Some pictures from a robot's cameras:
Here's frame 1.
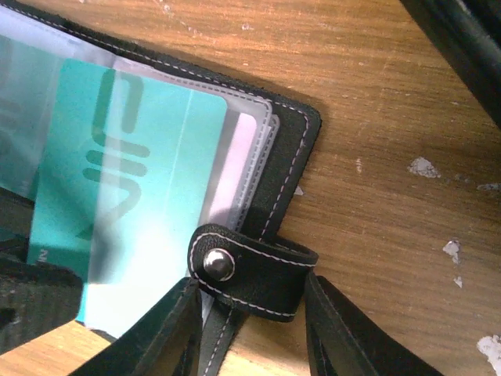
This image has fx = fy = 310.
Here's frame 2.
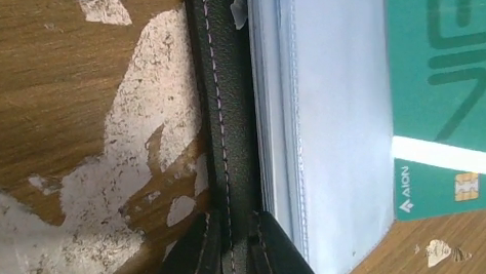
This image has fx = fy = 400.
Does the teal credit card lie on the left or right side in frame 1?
left
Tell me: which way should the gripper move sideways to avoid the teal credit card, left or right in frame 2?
left
